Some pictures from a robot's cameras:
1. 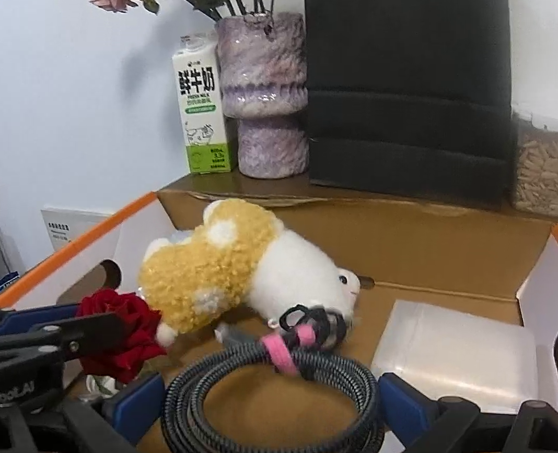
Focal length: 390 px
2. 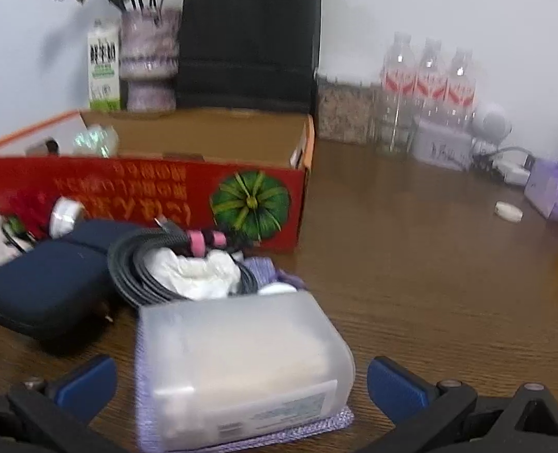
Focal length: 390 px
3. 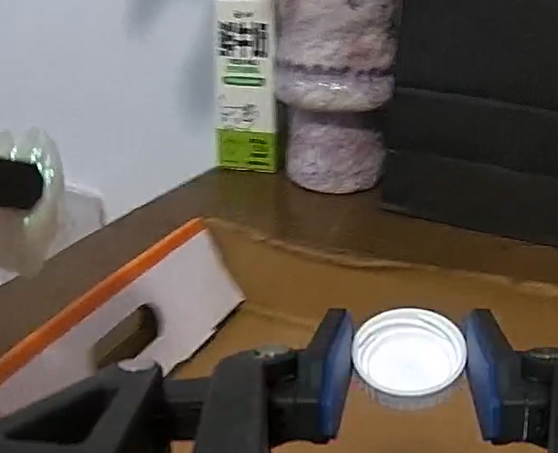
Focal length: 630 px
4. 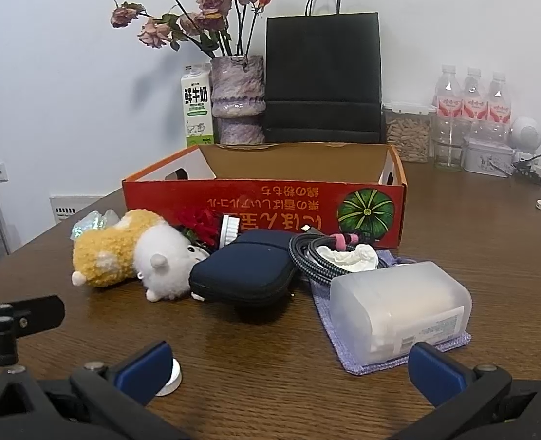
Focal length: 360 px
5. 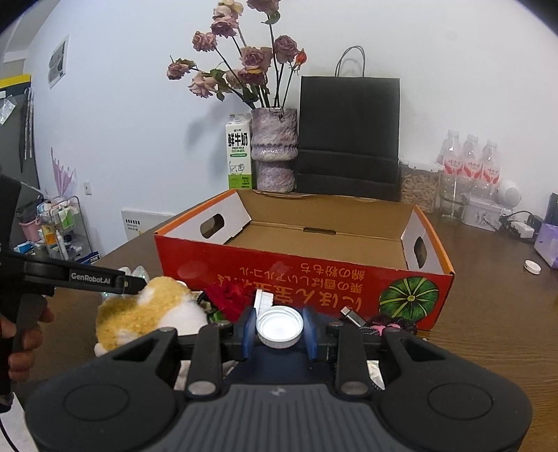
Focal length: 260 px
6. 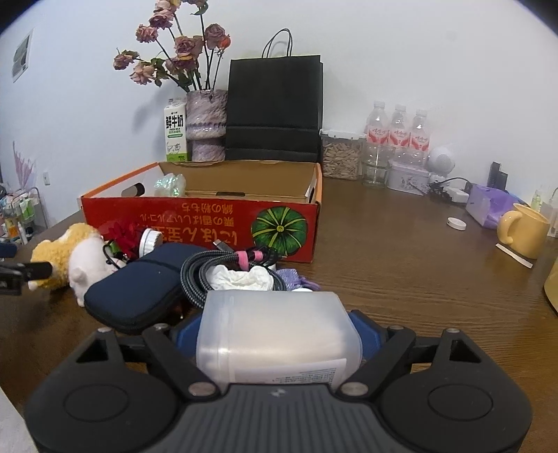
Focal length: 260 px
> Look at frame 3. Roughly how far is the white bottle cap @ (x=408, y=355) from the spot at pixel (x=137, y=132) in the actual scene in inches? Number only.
36
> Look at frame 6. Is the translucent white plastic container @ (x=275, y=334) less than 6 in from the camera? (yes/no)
yes
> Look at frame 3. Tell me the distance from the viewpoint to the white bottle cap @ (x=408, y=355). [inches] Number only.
5
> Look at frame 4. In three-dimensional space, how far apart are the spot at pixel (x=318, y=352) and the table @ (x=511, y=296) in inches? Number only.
8
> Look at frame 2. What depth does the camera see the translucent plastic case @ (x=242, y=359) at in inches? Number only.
6
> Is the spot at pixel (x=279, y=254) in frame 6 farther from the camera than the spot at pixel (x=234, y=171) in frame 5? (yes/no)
no
